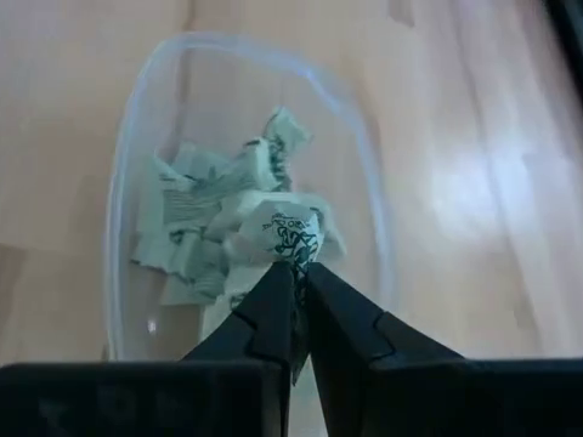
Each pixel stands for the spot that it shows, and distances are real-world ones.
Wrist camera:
Distance (the point at (77, 318), the point at (482, 346)): 7.7 inches
est. distance the point at (419, 300) to the point at (346, 279): 1.7 inches
straight-line distance the point at (249, 253) to the point at (267, 257): 0.3 inches
camera depth of the point at (419, 300): 8.2 inches
the point at (249, 253) or the point at (482, 346) in front: the point at (249, 253)
proximity winner the point at (346, 279) vs the point at (267, 257): the point at (267, 257)
measured depth of the point at (75, 271): 5.6 inches
distance from camera to the point at (77, 318): 5.4 inches
